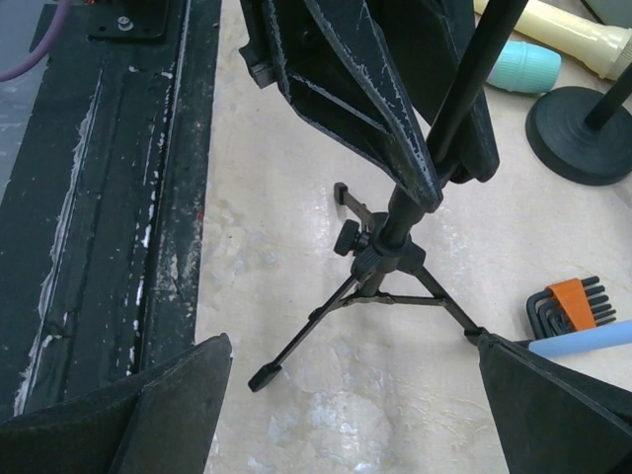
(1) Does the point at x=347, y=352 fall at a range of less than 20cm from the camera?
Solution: no
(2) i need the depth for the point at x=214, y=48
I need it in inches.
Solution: about 17.3in
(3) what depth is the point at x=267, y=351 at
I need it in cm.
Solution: about 30.8cm
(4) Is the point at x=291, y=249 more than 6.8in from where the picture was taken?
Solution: yes
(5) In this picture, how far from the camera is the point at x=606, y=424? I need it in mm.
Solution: about 67mm
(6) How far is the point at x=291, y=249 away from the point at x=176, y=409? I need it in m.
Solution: about 0.240m
